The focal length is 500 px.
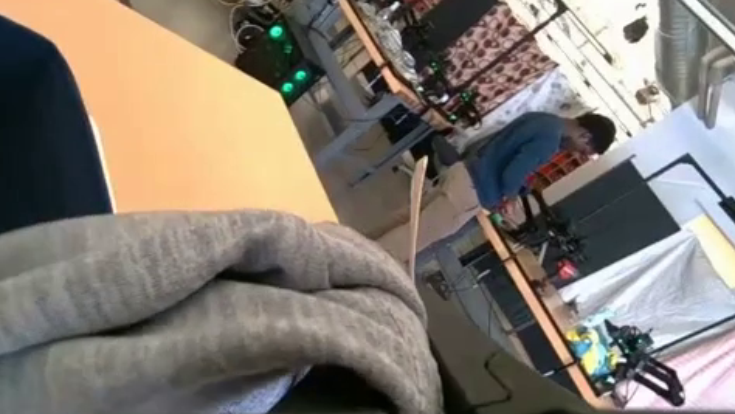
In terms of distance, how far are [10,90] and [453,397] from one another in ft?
1.458

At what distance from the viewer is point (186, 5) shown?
11.002 ft

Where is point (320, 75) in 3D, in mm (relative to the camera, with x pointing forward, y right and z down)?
(3438, -327, -889)

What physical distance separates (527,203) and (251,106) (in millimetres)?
2553

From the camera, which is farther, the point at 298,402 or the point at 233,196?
the point at 233,196

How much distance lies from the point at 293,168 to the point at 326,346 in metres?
1.098

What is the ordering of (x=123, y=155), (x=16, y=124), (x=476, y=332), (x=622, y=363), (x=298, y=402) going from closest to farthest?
1. (x=298, y=402)
2. (x=476, y=332)
3. (x=16, y=124)
4. (x=123, y=155)
5. (x=622, y=363)

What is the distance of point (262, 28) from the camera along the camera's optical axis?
367.4 centimetres

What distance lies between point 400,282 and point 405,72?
340.2cm

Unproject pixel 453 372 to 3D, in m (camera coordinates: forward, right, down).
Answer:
(0.067, 0.012, 0.022)

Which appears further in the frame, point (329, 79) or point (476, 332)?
point (329, 79)

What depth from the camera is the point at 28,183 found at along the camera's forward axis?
0.371 m

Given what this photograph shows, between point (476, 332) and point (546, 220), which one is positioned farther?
point (546, 220)

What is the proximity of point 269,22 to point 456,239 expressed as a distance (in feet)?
6.805

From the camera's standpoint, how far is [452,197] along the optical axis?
2925mm

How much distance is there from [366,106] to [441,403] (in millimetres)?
3414

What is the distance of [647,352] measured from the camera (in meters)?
2.987

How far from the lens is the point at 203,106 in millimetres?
987

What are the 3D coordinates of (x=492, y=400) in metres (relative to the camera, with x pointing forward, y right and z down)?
(0.060, 0.015, 0.023)

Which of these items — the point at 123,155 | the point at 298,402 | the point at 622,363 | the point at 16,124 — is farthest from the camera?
the point at 622,363

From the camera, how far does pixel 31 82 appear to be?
0.381 meters

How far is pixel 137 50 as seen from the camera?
0.913 m

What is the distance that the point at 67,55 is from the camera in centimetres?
75.0
